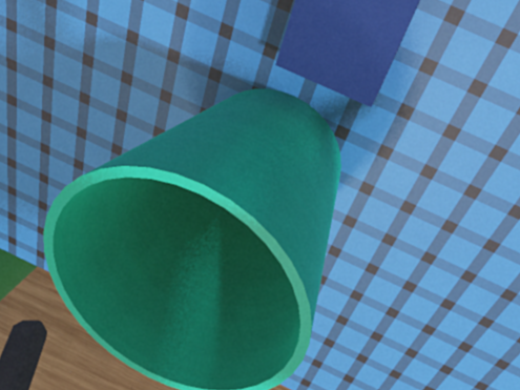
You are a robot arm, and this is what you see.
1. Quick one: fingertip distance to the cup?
11.2 cm from the fingertips.
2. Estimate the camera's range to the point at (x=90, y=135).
About 24.6 cm from the camera.
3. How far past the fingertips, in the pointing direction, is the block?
About 9.8 cm, forward only.
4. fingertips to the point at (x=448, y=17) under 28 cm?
Yes
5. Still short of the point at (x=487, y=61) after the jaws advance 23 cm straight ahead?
No
